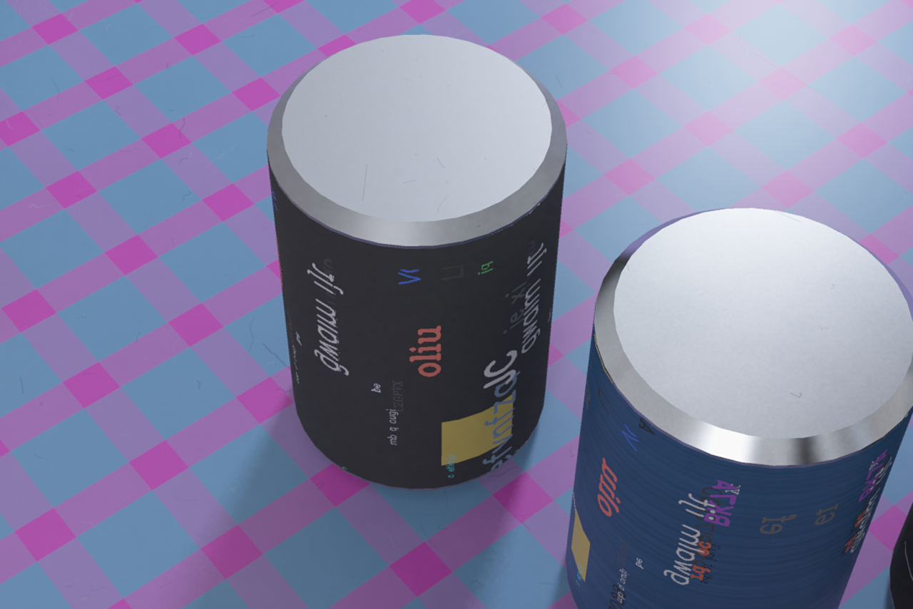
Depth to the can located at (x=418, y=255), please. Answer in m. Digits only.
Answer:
0.378
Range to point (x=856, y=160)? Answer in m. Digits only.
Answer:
0.546
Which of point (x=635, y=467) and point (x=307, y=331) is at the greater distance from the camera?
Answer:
point (x=307, y=331)
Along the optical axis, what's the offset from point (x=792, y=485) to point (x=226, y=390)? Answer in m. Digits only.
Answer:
0.138
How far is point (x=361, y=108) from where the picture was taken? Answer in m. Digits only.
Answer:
0.400
